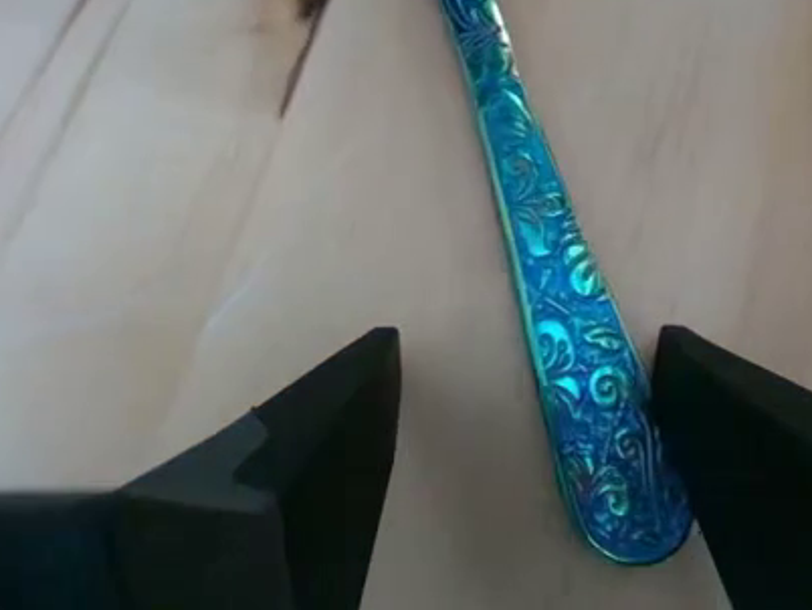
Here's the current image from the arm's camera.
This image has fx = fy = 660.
Input: left or right of the jaws: the iridescent knife
Output: right
Input: How far into the scene is the iridescent knife, counting from the camera?
Output: 9.2 centimetres
Input: wrist camera vertical offset from the gripper's centerline to the iridescent knife
Output: down 0.9 centimetres
